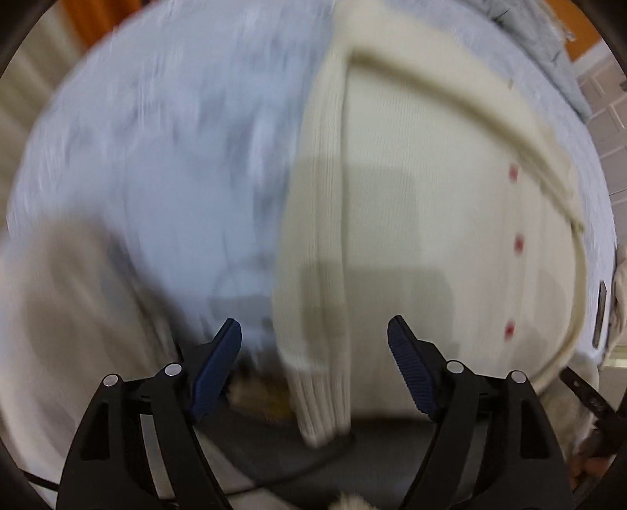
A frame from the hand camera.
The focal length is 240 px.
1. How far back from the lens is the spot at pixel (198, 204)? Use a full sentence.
Along the camera's viewing axis, the spot at pixel (198, 204) is 14.7 centimeters out.
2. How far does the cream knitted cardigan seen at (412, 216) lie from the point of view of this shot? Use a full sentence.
The depth of the cream knitted cardigan seen at (412, 216) is 16.6 centimeters.
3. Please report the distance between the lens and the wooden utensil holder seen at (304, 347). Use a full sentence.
I'd need a view that shows the wooden utensil holder, and this one doesn't.
